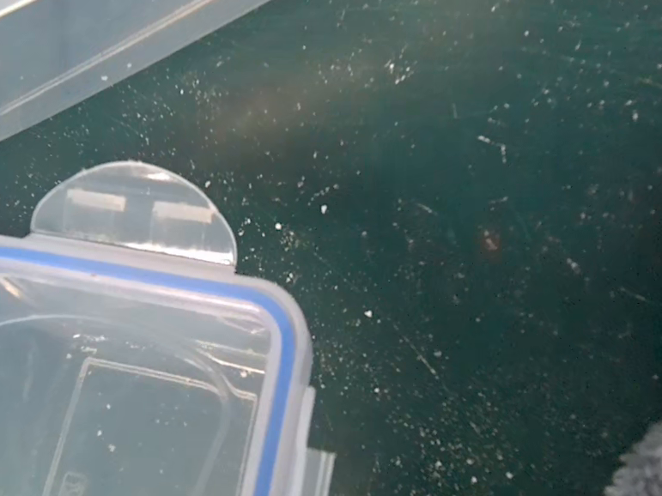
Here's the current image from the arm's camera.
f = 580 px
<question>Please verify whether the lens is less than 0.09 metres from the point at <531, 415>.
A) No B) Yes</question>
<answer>A</answer>
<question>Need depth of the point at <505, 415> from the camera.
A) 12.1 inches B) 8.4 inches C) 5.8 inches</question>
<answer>C</answer>
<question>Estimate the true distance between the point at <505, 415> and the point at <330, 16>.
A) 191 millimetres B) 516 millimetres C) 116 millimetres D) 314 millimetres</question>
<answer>C</answer>
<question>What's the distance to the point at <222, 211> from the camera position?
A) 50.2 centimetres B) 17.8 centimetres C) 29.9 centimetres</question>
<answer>B</answer>
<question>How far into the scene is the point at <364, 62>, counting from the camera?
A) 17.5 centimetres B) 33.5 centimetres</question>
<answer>A</answer>
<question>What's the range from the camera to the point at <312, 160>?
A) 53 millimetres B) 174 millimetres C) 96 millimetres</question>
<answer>B</answer>
